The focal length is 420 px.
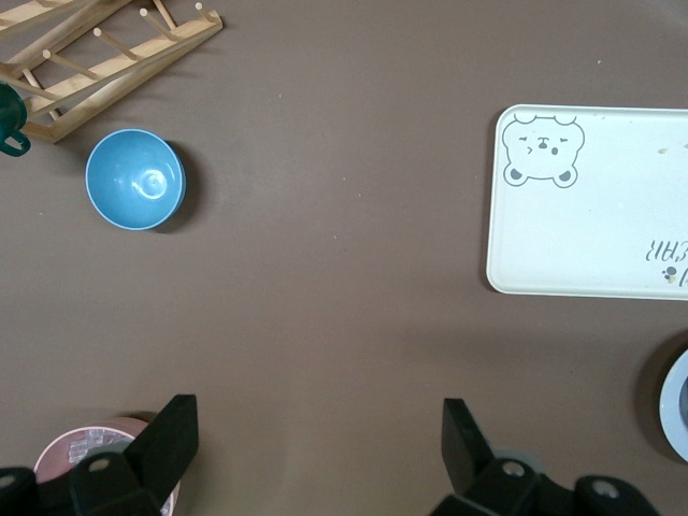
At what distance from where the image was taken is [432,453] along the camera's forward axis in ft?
2.096

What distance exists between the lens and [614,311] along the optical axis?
2.001 feet

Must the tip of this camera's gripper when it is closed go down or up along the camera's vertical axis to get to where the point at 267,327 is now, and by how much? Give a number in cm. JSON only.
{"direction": "down", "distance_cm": 3.5}

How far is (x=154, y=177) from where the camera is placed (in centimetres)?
59.5

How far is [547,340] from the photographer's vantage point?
0.617 m

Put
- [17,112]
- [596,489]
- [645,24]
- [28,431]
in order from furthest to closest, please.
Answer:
[28,431], [645,24], [17,112], [596,489]

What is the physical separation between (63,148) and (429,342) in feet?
2.012

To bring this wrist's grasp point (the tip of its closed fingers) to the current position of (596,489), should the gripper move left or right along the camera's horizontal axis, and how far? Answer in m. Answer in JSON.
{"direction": "right", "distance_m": 0.068}

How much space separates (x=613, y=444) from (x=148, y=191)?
31.09 inches

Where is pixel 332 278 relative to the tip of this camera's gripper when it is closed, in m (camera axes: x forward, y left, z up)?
(0.453, 0.011, 0.038)

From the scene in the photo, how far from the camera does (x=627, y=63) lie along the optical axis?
1.884 feet

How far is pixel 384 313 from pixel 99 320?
435mm

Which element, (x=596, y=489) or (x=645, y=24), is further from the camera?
(x=645, y=24)

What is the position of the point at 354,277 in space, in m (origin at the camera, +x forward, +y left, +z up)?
(0.616, -0.010, -0.022)

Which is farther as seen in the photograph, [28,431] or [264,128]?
[28,431]

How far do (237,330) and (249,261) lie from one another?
107 millimetres

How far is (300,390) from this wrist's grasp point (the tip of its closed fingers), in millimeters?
493

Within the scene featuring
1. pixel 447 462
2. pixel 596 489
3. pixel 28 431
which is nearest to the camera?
pixel 596 489

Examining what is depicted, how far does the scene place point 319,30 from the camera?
0.583 meters

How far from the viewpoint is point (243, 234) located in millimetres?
615

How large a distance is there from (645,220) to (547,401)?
299mm

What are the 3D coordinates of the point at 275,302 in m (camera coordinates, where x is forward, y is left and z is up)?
(0.623, 0.107, -0.059)

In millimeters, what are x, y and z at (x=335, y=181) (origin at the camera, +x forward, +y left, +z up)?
(603, 16, 118)

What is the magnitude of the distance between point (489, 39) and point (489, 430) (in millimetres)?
571

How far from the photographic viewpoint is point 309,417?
639mm

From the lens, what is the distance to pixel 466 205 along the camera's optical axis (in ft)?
1.972
